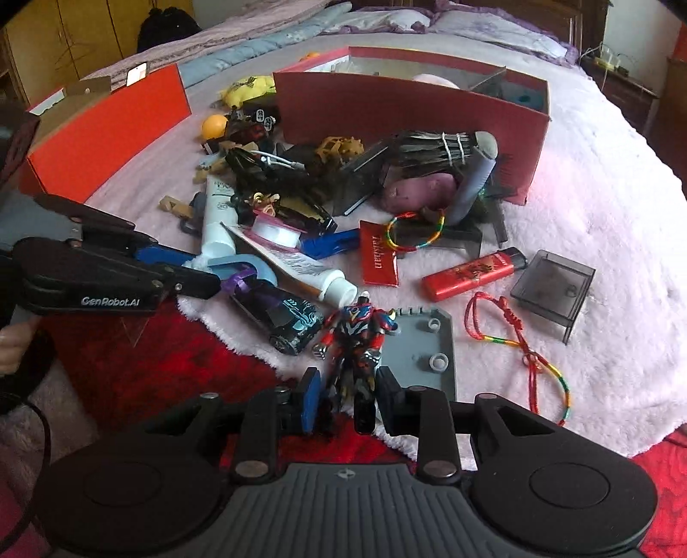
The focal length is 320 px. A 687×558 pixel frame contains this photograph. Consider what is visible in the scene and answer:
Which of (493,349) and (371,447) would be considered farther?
(493,349)

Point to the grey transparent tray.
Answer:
[554, 283]

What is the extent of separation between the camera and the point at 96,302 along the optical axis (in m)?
0.12

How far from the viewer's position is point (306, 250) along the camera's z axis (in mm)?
230

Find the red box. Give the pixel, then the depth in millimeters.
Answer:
[412, 107], 237 millimeters

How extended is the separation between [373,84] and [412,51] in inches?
6.73

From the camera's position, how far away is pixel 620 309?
180mm

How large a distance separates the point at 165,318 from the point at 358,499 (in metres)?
0.20

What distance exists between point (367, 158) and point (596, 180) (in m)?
0.31

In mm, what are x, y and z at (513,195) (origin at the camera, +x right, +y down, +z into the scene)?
(114, -72, 190)

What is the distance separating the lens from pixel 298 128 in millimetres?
321

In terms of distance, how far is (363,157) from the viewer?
0.21 metres

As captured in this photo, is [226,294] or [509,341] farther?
[226,294]

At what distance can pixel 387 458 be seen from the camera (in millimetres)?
147

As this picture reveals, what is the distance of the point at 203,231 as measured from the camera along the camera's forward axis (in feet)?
0.76

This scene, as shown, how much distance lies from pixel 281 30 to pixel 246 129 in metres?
1.23

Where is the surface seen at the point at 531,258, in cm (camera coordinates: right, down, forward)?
(14.3, -3.2, 21.6)

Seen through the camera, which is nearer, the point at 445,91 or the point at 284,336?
the point at 284,336

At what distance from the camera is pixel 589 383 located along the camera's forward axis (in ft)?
0.50
